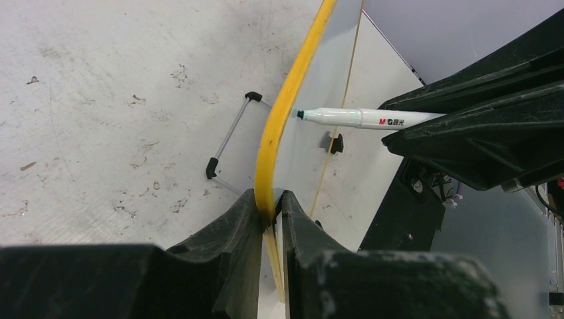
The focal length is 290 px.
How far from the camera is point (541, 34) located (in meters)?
0.144

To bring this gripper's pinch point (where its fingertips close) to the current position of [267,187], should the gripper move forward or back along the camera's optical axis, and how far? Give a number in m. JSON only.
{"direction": "back", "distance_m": 0.037}

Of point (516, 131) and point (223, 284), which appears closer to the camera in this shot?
point (223, 284)

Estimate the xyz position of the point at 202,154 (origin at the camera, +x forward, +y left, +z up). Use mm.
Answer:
(354, 96, 11)

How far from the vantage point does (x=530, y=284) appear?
2.112ft

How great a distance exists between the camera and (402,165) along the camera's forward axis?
55.1 centimetres

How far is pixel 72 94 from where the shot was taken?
0.996 ft

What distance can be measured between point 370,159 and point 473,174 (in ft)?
1.131

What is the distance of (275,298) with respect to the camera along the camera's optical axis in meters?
0.337

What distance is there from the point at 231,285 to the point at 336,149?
1.365 feet

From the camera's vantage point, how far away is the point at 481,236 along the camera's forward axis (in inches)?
24.08

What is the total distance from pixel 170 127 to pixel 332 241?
0.310m

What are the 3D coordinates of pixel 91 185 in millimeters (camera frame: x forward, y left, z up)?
(283, 188, -22)

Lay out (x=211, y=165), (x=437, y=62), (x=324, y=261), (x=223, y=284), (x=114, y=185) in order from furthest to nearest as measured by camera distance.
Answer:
(x=437, y=62)
(x=211, y=165)
(x=114, y=185)
(x=223, y=284)
(x=324, y=261)

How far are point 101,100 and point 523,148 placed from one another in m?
0.374

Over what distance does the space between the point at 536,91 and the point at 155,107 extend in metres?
0.345

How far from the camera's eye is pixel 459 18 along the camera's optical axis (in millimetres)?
667

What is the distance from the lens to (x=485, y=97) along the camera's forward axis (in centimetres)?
15.1

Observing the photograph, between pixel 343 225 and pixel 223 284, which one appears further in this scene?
pixel 343 225

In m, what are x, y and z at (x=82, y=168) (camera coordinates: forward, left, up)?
(0.284, 0.197, -0.005)

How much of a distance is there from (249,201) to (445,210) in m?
0.572

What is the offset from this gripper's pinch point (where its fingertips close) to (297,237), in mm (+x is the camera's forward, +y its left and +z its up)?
(-64, -10, -5)

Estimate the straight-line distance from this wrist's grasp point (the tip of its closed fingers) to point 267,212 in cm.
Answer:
2.9

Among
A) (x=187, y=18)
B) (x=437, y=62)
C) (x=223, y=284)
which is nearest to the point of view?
(x=223, y=284)

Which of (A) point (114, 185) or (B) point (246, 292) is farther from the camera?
(A) point (114, 185)

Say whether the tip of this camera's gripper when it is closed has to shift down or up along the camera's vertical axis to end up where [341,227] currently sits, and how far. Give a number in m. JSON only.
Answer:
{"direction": "down", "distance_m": 0.078}

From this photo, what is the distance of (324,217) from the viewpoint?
0.415 metres
